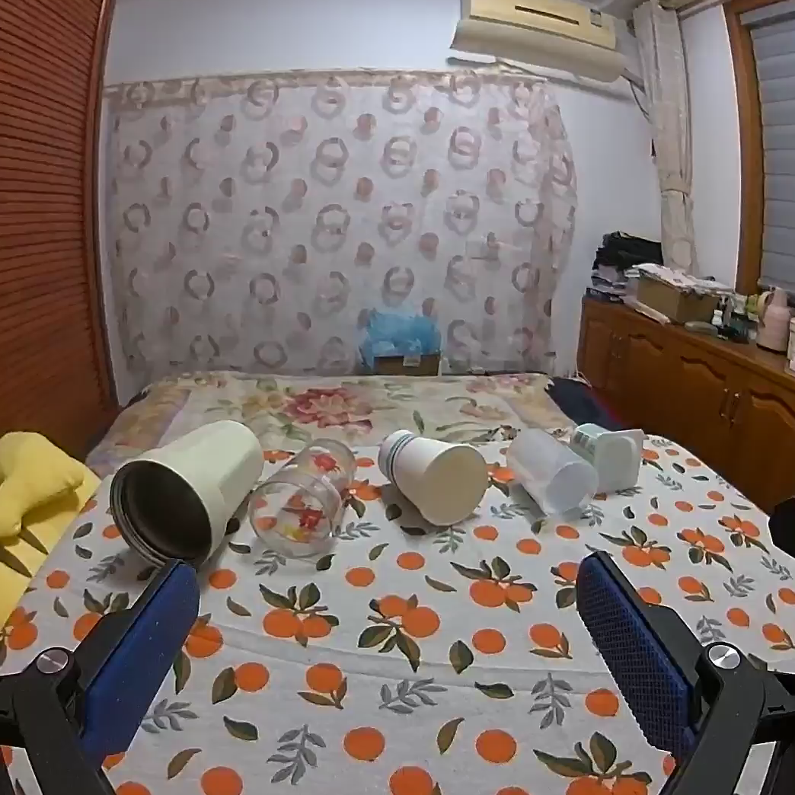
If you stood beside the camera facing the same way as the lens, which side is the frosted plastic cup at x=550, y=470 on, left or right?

right

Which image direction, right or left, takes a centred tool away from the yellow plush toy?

right

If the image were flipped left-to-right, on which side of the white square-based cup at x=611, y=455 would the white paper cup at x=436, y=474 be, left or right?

right

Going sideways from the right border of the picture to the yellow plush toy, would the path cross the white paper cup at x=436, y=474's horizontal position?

yes

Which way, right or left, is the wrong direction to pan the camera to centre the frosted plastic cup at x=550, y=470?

left

